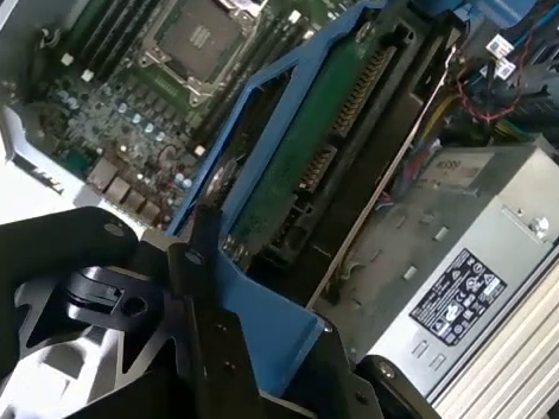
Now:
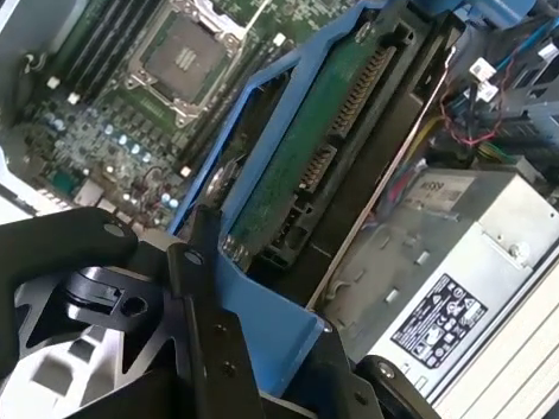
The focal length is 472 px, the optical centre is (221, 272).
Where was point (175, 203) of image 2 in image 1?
[188, 183]
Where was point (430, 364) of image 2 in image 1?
[448, 342]
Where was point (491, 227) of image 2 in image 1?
[512, 201]
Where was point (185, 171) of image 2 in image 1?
[199, 150]
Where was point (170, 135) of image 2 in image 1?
[184, 114]
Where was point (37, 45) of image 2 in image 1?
[52, 19]
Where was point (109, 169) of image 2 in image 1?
[123, 148]
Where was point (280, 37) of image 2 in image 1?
[295, 14]
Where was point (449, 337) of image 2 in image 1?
[468, 314]
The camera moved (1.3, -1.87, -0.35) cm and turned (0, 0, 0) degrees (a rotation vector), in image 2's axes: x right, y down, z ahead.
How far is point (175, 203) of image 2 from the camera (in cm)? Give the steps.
In image 1: (188, 183)
Lens distortion: small
Corrected for the turn = (188, 183) rotated by (0, 0, 0) degrees = (188, 183)
Parallax in y = 183 - 203 = -20 px
Pixels from centre = 183 - 272 = -89 px
Depth = (focal length * move down - pixels from centre * move ahead) / parallax = (472 * (-1.87) - (-89) * (-0.35)) / (-20) = (-882.64 - 31.15) / (-20) = -913.79 / (-20) = 45.7 cm
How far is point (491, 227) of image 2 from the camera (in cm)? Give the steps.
In image 1: (512, 201)
Lens distortion: small
Corrected for the turn = (512, 201) rotated by (0, 0, 0) degrees = (512, 201)
Parallax in y = 201 - 227 = -26 px
Pixels from centre = 201 - 272 = -71 px
Depth = (focal length * move down - pixels from centre * move ahead) / parallax = (472 * (-1.87) - (-71) * (-0.35)) / (-26) = (-882.64 - 24.85) / (-26) = -907.49 / (-26) = 34.9 cm
